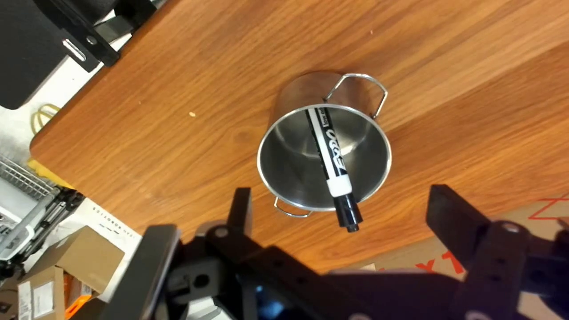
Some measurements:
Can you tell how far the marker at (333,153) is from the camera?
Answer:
About 24.7 cm.
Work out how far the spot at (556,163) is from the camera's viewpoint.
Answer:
Its depth is about 29.1 cm.
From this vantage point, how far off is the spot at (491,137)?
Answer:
I'd estimate 28.2 cm.
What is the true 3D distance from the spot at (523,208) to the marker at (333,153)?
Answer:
About 22.2 cm.
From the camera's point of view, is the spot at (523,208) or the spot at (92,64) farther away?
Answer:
The spot at (523,208) is the farther one.
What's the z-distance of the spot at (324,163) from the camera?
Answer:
Close to 24.9 cm.
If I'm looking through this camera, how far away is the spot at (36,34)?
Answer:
Its depth is about 28.8 cm.
